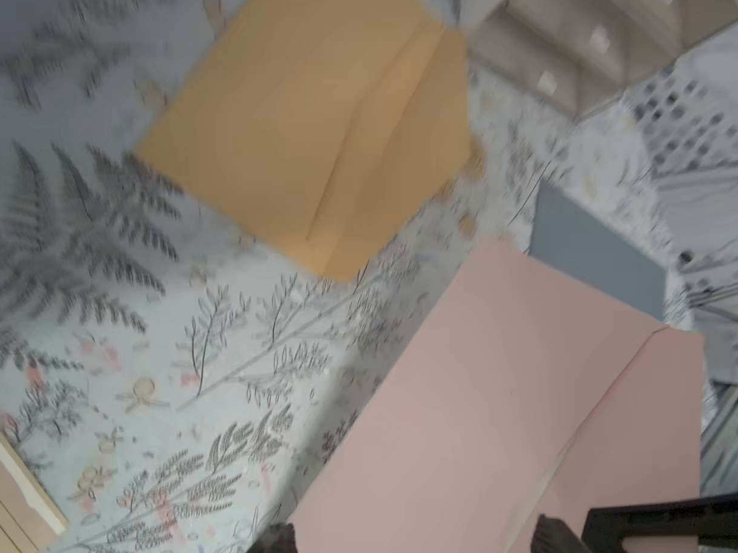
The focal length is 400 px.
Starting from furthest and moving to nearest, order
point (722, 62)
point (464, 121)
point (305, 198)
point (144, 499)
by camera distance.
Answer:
point (722, 62) → point (464, 121) → point (305, 198) → point (144, 499)

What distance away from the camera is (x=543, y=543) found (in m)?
0.082

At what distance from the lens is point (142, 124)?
0.745 feet

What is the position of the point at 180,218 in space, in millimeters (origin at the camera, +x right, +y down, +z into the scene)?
(-98, -27, 228)

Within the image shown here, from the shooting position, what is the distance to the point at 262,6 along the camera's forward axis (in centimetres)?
26.5

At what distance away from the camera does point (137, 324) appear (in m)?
0.211

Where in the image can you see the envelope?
(481, 414)

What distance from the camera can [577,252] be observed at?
368 millimetres

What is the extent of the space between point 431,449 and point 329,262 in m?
0.121

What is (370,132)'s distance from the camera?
287 millimetres

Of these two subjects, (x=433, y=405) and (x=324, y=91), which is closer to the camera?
(x=433, y=405)

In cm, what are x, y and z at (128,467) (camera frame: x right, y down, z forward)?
(-11.3, 8.6, 20.0)

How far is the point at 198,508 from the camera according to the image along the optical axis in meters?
0.209

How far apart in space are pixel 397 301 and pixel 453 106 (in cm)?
13.3

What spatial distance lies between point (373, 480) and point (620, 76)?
0.359m

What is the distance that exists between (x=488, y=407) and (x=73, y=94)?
0.249 m

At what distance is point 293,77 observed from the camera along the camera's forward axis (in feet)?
0.877

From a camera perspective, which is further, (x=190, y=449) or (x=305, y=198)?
(x=305, y=198)
